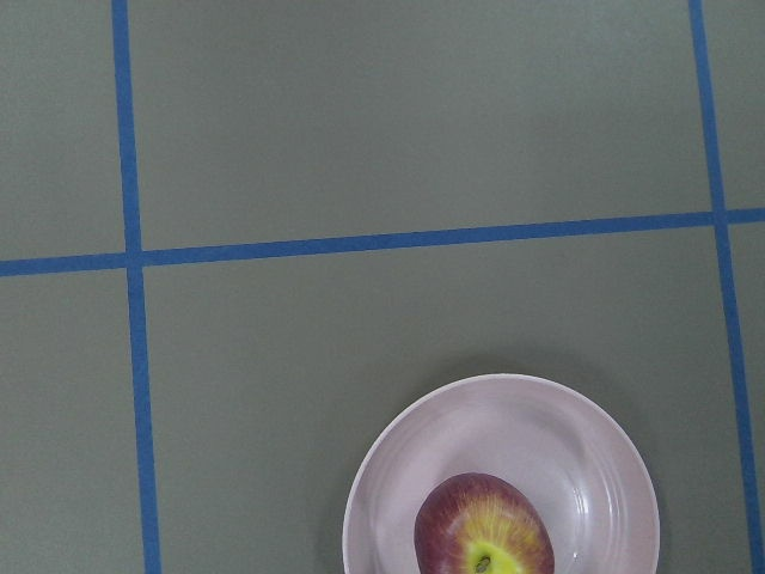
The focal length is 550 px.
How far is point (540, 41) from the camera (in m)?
0.392
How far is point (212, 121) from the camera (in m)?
0.373
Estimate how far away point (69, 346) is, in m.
0.359
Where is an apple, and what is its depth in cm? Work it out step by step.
Pixel: (476, 526)
Endpoints: (415, 523), (542, 523)
Span in pixels = 542 - 415 = 127 px
Physical span ~ 7.1 cm
Depth = focal length * physical span / span in pixels = 550 * 7.1 / 127 = 30.7 cm
